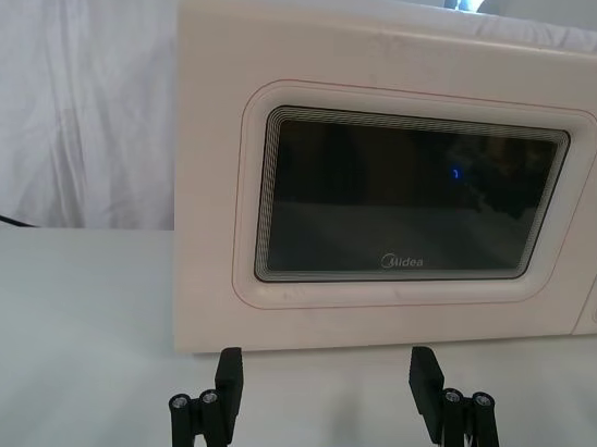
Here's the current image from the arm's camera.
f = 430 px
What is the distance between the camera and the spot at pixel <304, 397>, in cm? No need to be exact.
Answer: 31 cm.
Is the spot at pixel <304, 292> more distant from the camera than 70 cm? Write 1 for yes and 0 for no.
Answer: 0
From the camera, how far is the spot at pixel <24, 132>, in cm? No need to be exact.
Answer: 53 cm.
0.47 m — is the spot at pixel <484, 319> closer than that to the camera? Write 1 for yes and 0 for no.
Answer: 1
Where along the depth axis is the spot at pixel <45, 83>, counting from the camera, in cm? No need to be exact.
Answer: 52 cm.
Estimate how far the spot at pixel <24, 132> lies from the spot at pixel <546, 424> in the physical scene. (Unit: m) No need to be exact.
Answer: 0.62 m.
